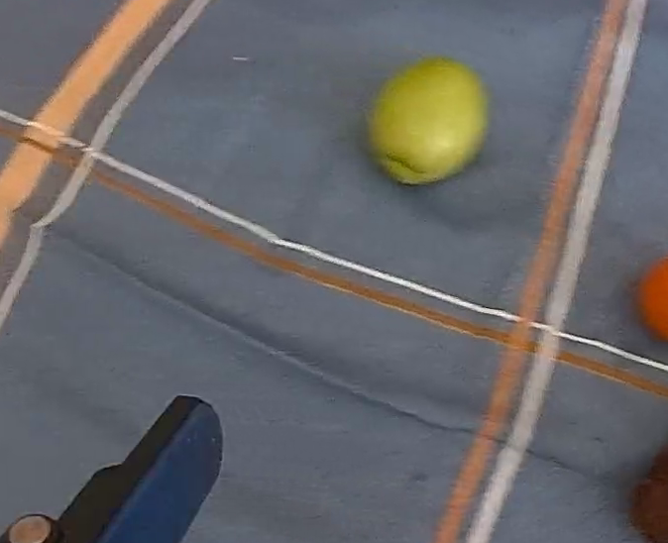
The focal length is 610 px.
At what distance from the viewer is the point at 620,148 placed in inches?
8.42

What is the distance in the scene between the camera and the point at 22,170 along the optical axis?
0.831 ft

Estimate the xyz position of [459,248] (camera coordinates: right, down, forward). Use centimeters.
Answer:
(4.4, -0.8, 20.9)

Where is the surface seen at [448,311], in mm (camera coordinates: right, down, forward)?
(38, 14, 201)

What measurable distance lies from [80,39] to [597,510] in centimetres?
31.0

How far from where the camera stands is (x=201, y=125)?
0.246 meters

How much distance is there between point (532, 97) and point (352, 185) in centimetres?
8.2

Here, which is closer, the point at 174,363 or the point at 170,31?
the point at 174,363

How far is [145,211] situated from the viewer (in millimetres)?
234

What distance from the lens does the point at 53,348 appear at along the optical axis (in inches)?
8.59

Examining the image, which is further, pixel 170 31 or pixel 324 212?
pixel 170 31

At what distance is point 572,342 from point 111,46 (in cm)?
24.8

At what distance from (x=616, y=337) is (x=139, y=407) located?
0.167 metres

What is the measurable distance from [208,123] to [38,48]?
12.9 centimetres

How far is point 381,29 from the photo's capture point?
9.93 inches

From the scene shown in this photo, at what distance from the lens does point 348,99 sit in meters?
0.240

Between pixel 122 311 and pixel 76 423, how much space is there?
4.5 centimetres

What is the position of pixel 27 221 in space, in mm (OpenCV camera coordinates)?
(-136, -19, 242)

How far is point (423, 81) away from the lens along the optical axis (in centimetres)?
20.2

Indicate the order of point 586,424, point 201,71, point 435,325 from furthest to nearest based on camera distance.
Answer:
point 201,71 → point 435,325 → point 586,424

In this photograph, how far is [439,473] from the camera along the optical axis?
182mm

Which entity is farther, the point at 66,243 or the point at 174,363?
the point at 66,243

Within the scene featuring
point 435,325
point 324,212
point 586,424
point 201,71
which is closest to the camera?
point 586,424
